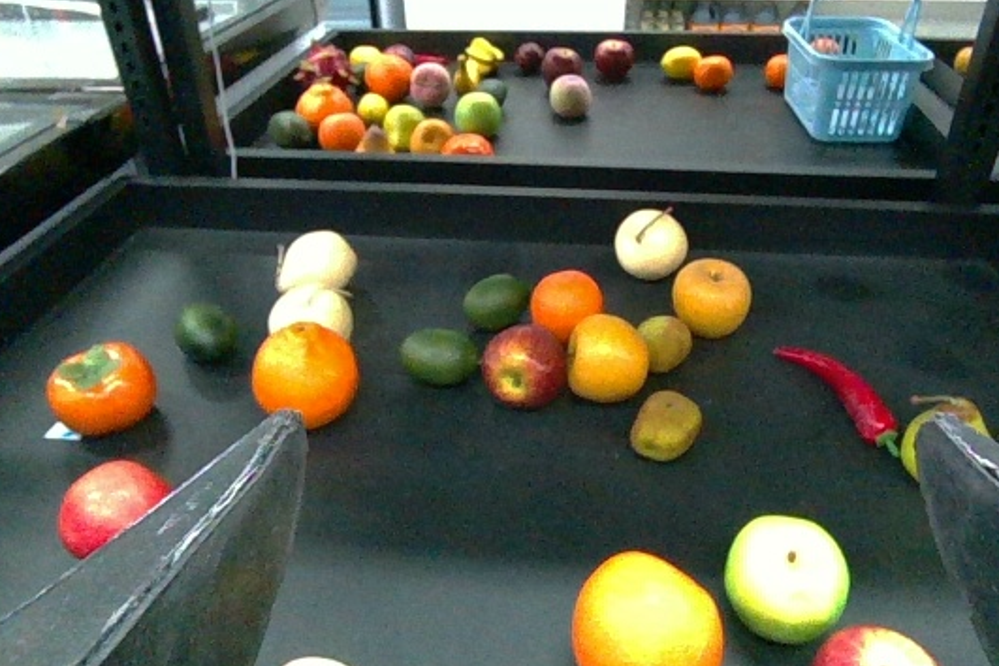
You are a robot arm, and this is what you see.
Do you know how wide the green apple seen at (789, 574) is? Answer in centimeters. Digits only.
8.4

Could you estimate how far the green apple seen at (789, 574) is from the camera? Answer in centimeters. Digits only.
50.2

How far is the red chilli seen at (841, 388) from me, looking through this camera? Answer in centimeters. Digits only.
73.7

How much distance separates the camera from the small yellowish fruit seen at (661, 341)? Answer in centimeters. Digits only.
77.8

